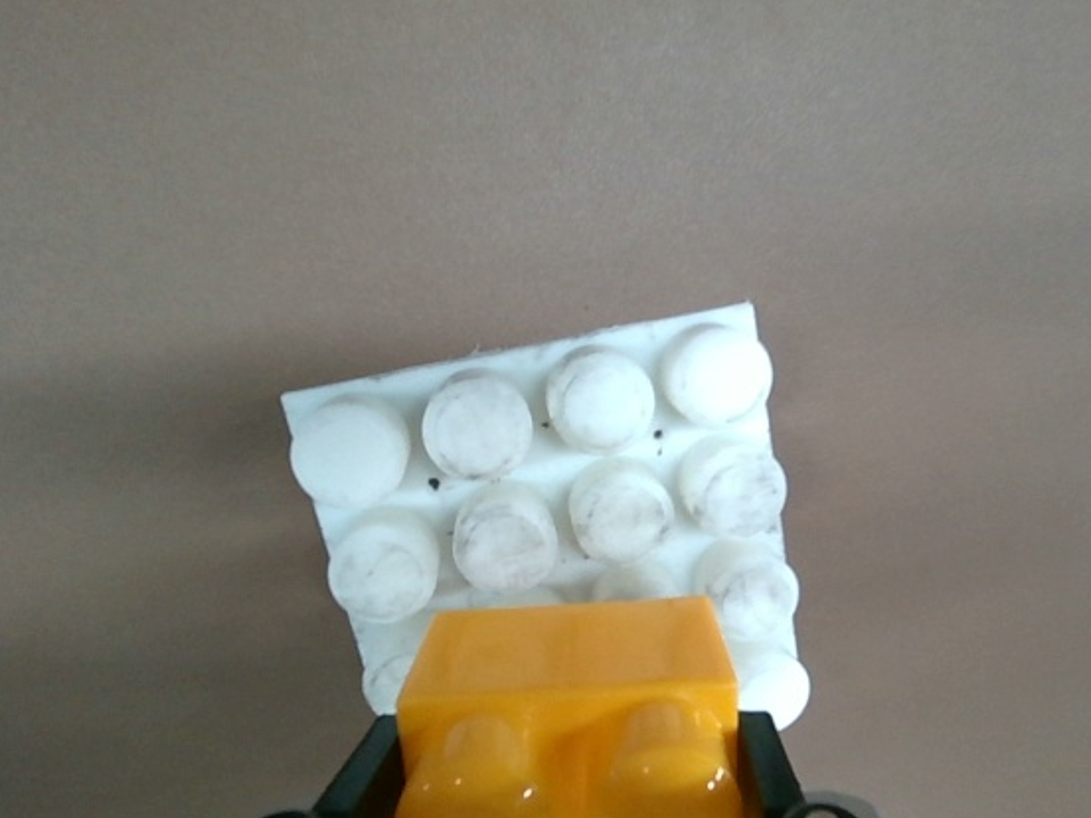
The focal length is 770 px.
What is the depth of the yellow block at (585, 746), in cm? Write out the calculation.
True size ~ 6.0 cm
Edge pixels: (403, 757), (736, 737)
Size in pixels = sqrt((736 - 403)**2 + (757 - 737)**2) = 334 px
Depth = focal length * true size / size in pixels = 770 * 6.0 / 334 = 13.8 cm
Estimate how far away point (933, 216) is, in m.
0.214
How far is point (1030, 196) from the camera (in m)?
0.218
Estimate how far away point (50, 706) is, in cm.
20.4
